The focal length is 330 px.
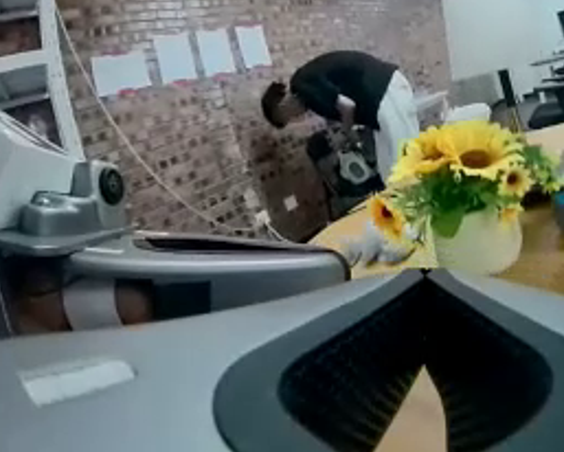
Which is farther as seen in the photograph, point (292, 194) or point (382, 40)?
point (382, 40)

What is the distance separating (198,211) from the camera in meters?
2.160

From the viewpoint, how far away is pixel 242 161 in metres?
2.281

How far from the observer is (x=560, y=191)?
0.261 metres

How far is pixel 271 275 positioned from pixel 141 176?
2.015 metres

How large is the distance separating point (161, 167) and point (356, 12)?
7.209 ft

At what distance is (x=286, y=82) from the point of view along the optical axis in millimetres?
2387

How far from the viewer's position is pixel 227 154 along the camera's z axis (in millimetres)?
2222

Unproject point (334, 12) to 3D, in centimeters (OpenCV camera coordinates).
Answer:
(34.1, -184.5, 254.4)

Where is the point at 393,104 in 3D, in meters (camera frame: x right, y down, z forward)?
(0.518, -0.579, 1.487)

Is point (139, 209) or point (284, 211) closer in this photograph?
point (139, 209)

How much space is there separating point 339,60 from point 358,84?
0.190m

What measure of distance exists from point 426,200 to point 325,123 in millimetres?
2426

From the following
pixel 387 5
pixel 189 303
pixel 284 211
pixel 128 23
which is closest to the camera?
pixel 189 303

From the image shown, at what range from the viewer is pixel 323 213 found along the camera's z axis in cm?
264.5

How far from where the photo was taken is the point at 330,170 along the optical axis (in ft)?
7.218

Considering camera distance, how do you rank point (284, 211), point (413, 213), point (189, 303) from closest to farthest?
point (189, 303)
point (413, 213)
point (284, 211)

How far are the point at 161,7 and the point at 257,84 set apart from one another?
80.2cm

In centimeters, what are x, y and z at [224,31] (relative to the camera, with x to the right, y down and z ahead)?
(-46.5, -123.5, 209.1)

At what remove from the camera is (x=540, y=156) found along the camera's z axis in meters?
0.266

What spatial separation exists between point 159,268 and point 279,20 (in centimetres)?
263.7

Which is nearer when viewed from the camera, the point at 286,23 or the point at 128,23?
the point at 128,23

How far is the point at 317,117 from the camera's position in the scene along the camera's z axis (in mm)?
2556
